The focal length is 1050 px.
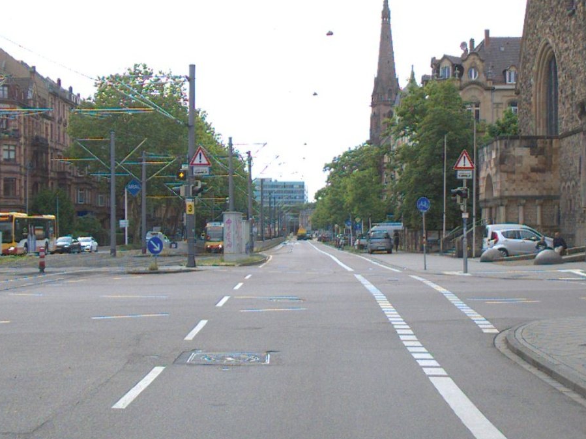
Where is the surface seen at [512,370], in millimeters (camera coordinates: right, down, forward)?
(2582, 1703, 12335)

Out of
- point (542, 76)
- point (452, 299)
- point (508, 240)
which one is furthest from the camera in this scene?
point (542, 76)

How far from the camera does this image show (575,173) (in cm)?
5888

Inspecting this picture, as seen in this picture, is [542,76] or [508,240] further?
[542,76]

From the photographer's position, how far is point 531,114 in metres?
69.8

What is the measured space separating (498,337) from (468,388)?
4882mm

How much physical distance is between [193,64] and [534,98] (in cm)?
3455

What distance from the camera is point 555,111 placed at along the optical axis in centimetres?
6617

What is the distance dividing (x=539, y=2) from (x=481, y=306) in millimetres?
49234

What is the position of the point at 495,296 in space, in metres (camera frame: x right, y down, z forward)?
(4.69, 1.70, 24.23)

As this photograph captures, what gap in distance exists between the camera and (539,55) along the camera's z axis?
67981mm

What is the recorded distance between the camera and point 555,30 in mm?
62811

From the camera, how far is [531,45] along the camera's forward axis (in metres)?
69.3

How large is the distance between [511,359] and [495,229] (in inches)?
1662

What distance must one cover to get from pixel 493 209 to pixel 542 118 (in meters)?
6.74

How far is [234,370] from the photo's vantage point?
1226 centimetres

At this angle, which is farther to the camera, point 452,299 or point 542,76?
point 542,76

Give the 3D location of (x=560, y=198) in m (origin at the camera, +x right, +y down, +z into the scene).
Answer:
(15.96, -1.20, 62.33)

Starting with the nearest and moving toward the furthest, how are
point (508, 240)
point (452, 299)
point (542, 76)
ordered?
1. point (452, 299)
2. point (508, 240)
3. point (542, 76)

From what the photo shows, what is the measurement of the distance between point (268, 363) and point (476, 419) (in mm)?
4094

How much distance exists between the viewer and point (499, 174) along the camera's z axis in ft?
205

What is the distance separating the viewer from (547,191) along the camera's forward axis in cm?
6244
